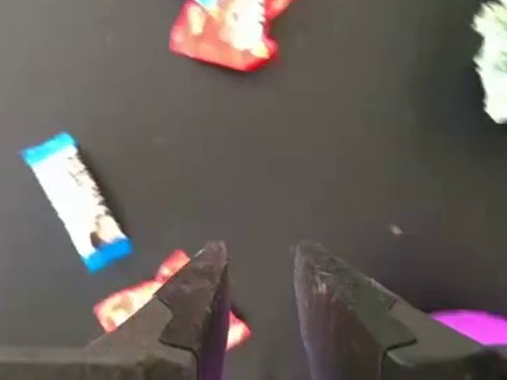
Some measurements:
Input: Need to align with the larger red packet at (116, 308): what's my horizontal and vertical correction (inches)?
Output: 3.4 left, then 5.1 down
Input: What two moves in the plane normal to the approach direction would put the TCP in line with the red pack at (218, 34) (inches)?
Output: 0.6 left, then 2.0 up
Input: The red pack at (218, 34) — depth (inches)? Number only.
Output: 11.7
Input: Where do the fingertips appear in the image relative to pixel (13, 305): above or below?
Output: above
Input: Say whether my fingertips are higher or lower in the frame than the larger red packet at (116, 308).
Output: higher
